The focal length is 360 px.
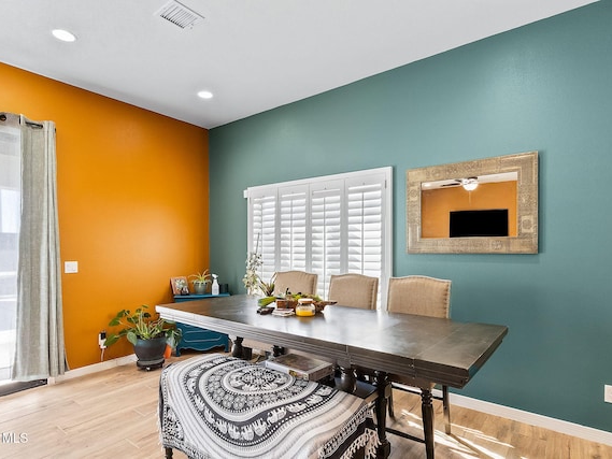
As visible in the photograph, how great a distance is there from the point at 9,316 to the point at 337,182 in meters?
3.20

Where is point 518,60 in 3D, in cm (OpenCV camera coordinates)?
(159, -126, 275)

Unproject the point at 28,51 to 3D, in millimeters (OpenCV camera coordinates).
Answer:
(-2296, -1477, 2929)

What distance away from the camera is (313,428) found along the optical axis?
4.74 ft

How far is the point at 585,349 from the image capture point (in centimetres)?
246

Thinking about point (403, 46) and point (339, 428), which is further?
point (403, 46)

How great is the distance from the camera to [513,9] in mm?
2538

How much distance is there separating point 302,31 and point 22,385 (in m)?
3.89

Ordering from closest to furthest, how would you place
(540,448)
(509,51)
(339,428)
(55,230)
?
1. (339,428)
2. (540,448)
3. (509,51)
4. (55,230)

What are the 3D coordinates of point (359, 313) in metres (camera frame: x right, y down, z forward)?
(0.36, 0.56, 2.44)

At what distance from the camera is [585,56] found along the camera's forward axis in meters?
2.50

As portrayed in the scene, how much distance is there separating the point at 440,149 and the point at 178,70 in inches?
97.5

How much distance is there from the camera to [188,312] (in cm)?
246

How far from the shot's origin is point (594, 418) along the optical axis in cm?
242

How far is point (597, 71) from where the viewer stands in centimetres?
247

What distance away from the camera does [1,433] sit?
244cm

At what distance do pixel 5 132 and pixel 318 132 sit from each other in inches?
113

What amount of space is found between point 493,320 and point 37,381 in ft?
13.1

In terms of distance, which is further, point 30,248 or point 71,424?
point 30,248

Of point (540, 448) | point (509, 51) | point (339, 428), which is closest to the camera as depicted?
point (339, 428)

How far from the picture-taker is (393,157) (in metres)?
3.35

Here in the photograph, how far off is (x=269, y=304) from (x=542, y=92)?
249cm

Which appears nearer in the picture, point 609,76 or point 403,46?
point 609,76
